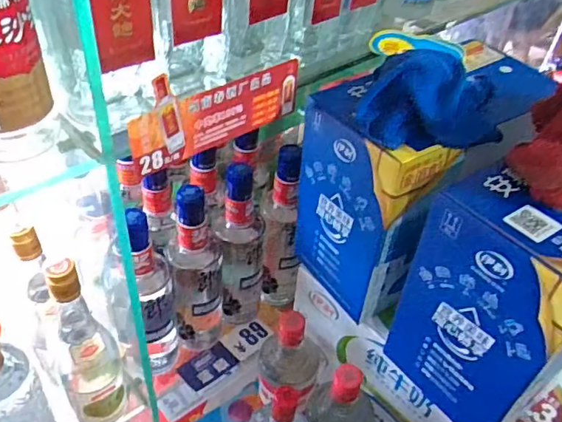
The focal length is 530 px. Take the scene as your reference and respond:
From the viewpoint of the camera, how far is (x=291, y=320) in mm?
595

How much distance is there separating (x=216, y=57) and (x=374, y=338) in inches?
13.70

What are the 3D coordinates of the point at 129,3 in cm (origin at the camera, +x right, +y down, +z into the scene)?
(-10.4, -14.2, 36.4)

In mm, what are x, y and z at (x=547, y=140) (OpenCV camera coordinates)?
(191, -50, 400)

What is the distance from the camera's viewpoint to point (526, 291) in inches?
15.27

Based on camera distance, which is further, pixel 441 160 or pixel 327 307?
pixel 327 307

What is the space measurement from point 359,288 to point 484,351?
5.87 inches

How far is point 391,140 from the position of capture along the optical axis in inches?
18.01

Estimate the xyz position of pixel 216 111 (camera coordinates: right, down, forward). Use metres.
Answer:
(-0.056, -0.084, 0.454)

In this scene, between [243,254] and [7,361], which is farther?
[243,254]

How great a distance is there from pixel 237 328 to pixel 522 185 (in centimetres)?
44.0

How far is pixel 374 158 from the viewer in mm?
468

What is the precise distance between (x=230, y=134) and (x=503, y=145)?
0.24m

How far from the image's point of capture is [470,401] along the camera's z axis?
0.49m

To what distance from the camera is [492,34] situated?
8.228ft

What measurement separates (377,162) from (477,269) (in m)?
0.12

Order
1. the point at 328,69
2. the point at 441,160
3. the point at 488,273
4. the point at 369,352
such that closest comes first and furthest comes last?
the point at 488,273
the point at 441,160
the point at 328,69
the point at 369,352

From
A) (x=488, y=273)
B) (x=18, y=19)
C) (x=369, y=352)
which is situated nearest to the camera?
(x=18, y=19)

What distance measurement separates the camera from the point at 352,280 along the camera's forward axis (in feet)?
1.87

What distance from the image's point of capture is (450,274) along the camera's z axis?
17.42 inches

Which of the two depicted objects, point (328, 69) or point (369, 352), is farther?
point (369, 352)

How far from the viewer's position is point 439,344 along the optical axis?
1.605 ft

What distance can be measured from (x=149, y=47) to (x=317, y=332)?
17.28 inches
